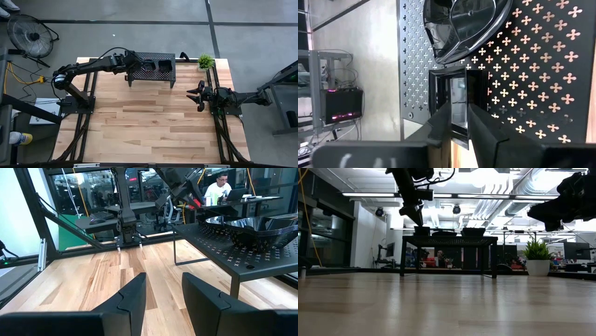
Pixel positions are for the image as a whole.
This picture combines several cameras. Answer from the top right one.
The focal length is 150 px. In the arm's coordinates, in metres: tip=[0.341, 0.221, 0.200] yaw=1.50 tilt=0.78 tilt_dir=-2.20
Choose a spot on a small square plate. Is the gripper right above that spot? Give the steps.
Small square plate: at (456, 100)
Going straight down, the gripper lands at: (492, 106)
Offset right in the picture ≈ -0.028 m
Offset up in the picture ≈ 0.005 m
Picture right, in the arm's axes = (cos(yaw), sin(yaw)) = (cos(1.50), sin(1.50)) = (0.071, 0.997)
Picture up, in the arm's axes = (-sin(yaw), cos(yaw)) = (-0.997, 0.071)
Move = offset right * picture right + offset up * picture up = -0.028 * (0.071, 0.997) + 0.005 * (-0.997, 0.071) = (-0.007, -0.028) m
Target = tip + move = (0.341, 0.221) + (-0.007, -0.028) = (0.334, 0.193) m
Length of the move = sqrt((-0.007)^2 + (-0.028)^2) = 0.029 m
Lined up (within 0.02 m)? 0.029 >= 0.02, so no
